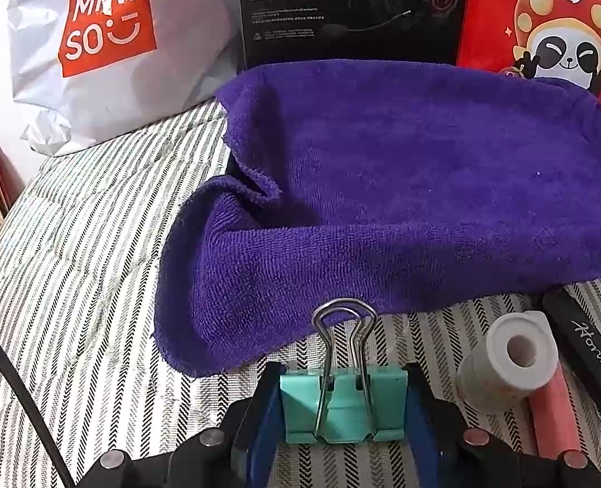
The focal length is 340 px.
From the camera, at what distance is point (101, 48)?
19.8cm

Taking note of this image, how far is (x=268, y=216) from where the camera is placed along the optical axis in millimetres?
143

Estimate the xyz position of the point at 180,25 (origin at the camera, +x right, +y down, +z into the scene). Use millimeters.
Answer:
(-101, -178, 224)

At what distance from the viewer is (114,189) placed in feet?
0.733

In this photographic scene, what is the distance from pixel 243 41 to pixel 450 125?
0.659 feet

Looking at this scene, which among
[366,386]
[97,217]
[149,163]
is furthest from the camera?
[149,163]

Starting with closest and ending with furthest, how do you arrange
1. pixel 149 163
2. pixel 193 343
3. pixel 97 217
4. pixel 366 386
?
pixel 366 386
pixel 193 343
pixel 97 217
pixel 149 163

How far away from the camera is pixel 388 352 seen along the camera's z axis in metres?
0.125

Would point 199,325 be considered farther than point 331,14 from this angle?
No

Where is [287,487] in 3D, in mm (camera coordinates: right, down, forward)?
(-7, 80, 94)

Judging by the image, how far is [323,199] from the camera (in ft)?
0.594

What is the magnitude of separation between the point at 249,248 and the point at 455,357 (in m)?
0.090

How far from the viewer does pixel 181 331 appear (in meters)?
0.116

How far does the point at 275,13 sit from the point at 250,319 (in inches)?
10.83

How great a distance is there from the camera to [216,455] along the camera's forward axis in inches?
2.59

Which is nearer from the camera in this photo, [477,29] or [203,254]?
[203,254]

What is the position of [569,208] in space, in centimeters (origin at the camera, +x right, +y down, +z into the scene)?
(17.0, -2.8, 16.9)

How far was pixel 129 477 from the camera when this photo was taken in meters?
0.059

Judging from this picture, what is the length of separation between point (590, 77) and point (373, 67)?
26.3cm

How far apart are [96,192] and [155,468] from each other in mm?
219

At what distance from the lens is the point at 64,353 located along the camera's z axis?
0.136 metres

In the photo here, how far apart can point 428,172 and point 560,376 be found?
0.458ft

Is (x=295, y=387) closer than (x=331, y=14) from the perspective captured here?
Yes
